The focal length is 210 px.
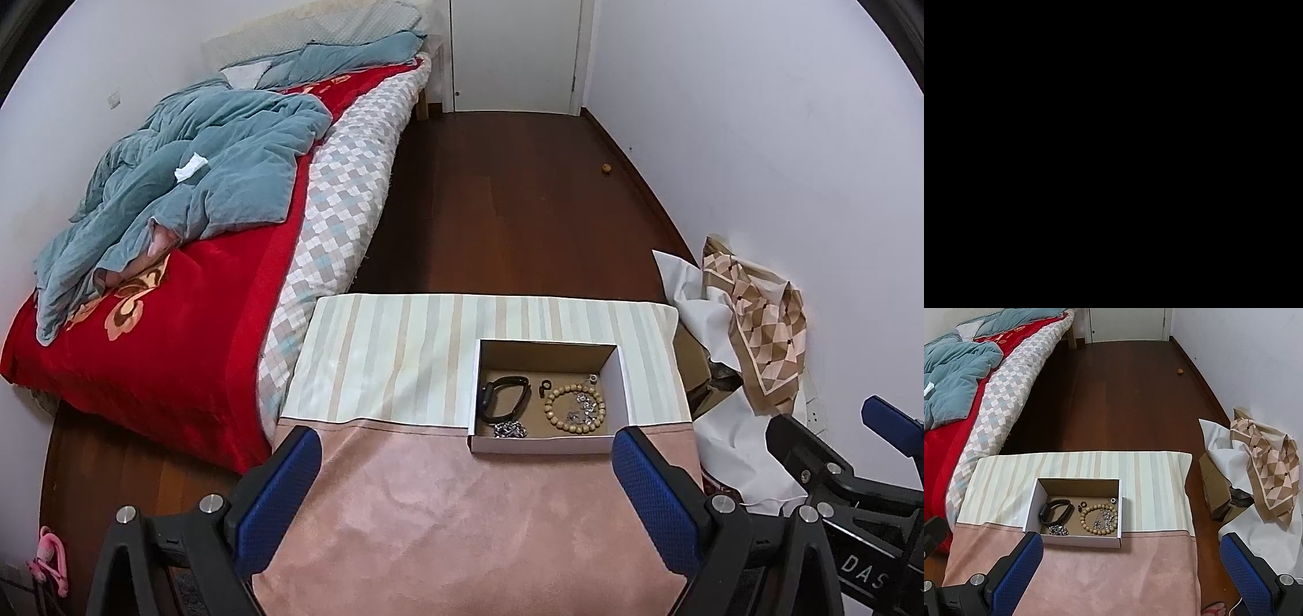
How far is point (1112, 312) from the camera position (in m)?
1.864

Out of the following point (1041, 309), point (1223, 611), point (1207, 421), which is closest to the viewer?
point (1223, 611)

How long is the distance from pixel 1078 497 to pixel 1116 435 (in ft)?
2.602

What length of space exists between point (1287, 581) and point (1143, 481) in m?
0.442

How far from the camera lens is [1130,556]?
0.390 meters

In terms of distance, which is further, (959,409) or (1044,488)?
(959,409)

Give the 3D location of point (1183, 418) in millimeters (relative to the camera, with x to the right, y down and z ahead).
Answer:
(444, -285, 1298)

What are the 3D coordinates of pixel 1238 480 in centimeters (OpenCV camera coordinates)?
(50.0, 7.0, 75.1)

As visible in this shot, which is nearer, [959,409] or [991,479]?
[991,479]

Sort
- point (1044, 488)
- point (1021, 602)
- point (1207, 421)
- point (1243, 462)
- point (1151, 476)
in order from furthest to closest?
point (1207, 421)
point (1243, 462)
point (1151, 476)
point (1044, 488)
point (1021, 602)

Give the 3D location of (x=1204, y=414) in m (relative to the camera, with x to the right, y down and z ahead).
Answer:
(0.608, -0.325, 1.318)

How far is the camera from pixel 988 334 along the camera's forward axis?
1.461 m

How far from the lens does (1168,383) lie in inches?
61.29

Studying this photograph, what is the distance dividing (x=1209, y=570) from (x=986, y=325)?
2569mm

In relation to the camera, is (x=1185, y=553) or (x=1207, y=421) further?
(x=1207, y=421)

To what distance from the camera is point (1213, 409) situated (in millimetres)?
1347

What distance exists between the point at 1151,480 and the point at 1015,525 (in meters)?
0.337

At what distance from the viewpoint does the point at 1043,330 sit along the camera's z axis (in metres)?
1.237

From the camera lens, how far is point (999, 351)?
865 millimetres

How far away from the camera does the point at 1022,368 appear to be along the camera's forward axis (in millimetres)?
887

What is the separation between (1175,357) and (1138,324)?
1.973 ft

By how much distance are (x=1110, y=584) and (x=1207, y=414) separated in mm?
1280

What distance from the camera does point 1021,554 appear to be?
87 millimetres
